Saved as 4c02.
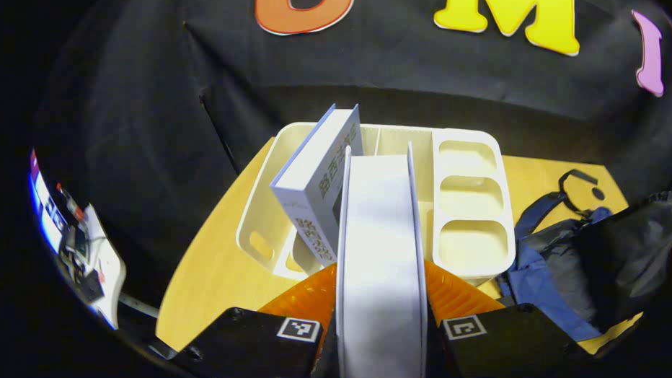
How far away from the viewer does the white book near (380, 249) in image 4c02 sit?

Looks like 4.9 inches.

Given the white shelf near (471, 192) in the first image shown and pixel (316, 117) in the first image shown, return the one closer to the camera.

The white shelf near (471, 192) in the first image shown is closer.

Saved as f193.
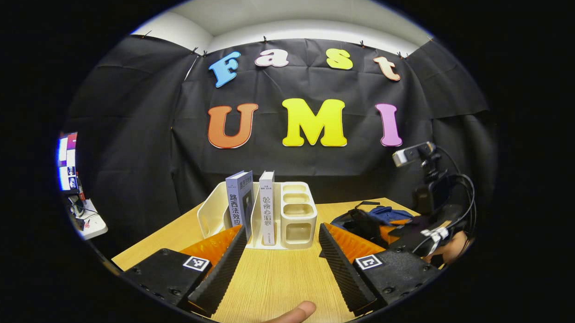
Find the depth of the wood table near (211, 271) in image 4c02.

Somewhere near 15.0 inches.

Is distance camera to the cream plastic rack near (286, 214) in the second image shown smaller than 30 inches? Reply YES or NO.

YES.

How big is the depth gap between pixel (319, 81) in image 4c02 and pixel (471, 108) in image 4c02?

The gap is 2.7 inches.

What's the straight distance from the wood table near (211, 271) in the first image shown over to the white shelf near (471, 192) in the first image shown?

It comes to 19.0 inches.

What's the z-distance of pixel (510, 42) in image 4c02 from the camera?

Its depth is about 10.4 inches.

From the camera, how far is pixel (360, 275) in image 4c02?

4.6 inches or so.

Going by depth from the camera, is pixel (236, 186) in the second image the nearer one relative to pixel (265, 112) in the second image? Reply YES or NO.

YES.

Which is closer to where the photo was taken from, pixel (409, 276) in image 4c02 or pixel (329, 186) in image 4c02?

Pixel (409, 276) in image 4c02, it seems.

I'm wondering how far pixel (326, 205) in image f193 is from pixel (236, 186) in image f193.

My estimate is 21.0 inches.

